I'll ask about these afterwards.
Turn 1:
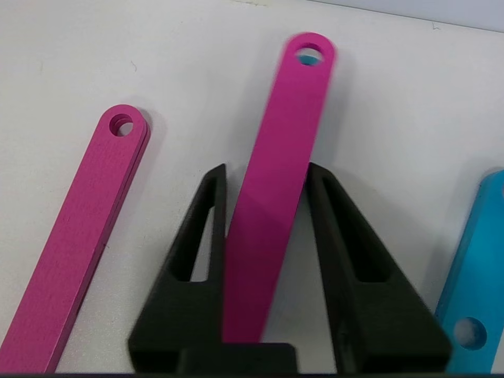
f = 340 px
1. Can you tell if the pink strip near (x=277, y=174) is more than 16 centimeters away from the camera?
nope
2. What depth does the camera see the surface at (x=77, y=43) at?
about 13.6 centimeters
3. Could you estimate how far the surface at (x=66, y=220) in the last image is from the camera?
about 11.4 centimeters
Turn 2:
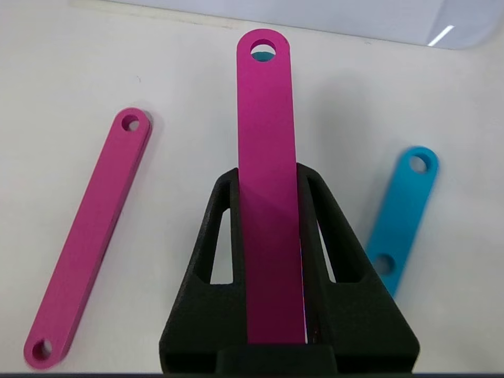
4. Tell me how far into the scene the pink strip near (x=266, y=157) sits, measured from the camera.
about 12.0 centimeters
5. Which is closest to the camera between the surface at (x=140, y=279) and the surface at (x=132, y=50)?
the surface at (x=140, y=279)
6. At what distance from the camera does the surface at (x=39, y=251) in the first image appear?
about 12.0 centimeters
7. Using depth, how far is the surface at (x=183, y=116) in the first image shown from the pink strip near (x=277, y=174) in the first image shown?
about 4.5 centimeters
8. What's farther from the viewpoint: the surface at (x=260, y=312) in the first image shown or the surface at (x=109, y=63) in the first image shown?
the surface at (x=109, y=63) in the first image shown
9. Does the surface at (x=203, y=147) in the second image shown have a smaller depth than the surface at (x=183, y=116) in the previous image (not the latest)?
nope
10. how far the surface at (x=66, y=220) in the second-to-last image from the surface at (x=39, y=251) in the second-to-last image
about 1.9 centimeters
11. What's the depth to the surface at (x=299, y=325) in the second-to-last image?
about 11.5 centimeters
